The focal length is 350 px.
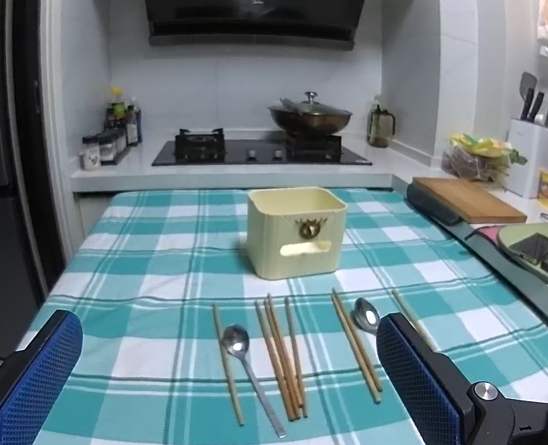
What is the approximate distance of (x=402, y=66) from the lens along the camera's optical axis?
4.484 feet

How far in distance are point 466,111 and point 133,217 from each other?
1.238 m

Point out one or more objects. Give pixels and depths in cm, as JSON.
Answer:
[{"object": "teal-and-white checked cloth", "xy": [139, 282], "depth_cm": 57.7}, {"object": "cream square plastic utensil holder", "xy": [296, 233], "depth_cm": 59.3}]

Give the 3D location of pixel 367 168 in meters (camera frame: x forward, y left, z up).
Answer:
(1.171, -0.323, 0.183)

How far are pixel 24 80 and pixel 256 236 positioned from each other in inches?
31.02

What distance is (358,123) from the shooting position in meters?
1.646

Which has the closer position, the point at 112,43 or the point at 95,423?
the point at 95,423

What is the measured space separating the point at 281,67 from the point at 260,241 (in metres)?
1.148

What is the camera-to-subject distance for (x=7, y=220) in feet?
2.917

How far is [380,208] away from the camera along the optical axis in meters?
0.976

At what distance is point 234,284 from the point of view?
596 millimetres

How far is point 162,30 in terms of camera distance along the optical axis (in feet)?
4.031

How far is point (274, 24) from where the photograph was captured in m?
1.282

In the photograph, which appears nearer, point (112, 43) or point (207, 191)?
point (207, 191)

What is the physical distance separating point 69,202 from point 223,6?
0.939m

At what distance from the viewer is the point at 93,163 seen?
1.003m

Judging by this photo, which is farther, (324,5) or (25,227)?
(324,5)

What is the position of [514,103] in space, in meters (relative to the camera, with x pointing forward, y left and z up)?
(1.012, -0.895, 0.415)
